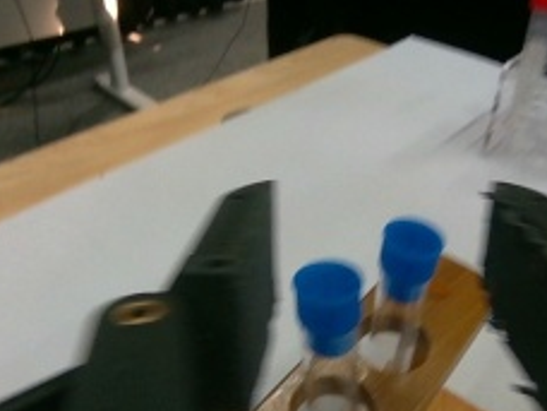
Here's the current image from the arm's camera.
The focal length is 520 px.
The real-world width of the blue cap at <413, 241> is close to 0.6 inches.
The real-world length of the blue cap at <413, 241> comes to approximately 0.9 inches.
